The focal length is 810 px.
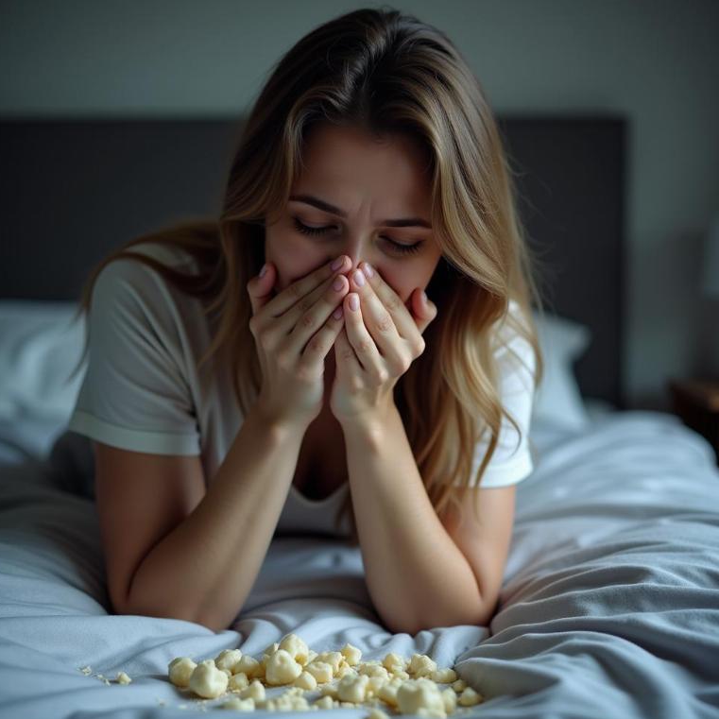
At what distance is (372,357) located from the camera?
1.06 meters

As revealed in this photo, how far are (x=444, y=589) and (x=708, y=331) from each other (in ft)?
7.91

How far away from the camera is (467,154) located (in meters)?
1.06

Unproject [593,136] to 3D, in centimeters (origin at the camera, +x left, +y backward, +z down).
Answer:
(-85, -293, -81)

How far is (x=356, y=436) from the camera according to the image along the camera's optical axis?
110cm

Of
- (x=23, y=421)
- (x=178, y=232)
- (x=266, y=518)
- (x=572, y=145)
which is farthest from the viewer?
(x=572, y=145)

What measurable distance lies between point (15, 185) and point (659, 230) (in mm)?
2435

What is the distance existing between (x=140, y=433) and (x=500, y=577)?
0.55 meters

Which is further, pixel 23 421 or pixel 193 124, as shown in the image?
pixel 193 124

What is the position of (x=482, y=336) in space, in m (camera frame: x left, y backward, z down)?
(-0.19, -1.23, -0.03)

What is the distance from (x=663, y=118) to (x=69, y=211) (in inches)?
88.7

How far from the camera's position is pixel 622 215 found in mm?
2914

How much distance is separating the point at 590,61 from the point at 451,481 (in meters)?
2.34

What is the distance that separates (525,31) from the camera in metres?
2.99

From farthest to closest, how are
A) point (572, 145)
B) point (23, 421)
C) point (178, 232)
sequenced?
point (572, 145), point (23, 421), point (178, 232)

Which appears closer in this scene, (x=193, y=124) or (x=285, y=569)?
(x=285, y=569)

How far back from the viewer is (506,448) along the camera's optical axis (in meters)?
1.24

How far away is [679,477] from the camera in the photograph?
1545 mm

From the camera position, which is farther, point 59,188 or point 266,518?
point 59,188

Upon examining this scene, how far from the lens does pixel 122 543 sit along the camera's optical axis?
108 centimetres

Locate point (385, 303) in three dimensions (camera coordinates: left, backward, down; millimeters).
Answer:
(-35, -1080, -74)

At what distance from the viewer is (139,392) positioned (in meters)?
1.14

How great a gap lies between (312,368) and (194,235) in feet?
1.40
